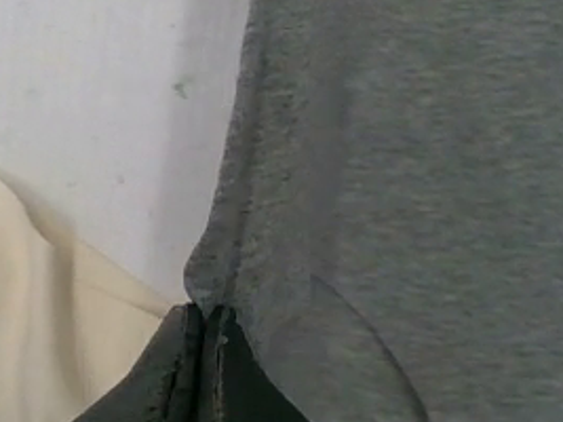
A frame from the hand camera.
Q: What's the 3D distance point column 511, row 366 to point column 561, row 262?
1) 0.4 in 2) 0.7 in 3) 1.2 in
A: 3
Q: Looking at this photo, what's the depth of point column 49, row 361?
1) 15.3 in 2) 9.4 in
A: 2
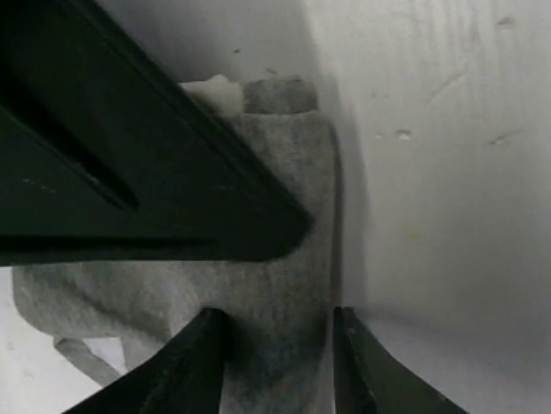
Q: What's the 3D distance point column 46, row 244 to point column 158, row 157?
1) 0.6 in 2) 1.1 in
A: 2
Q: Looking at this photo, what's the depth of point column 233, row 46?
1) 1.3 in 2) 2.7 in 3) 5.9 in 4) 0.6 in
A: 3
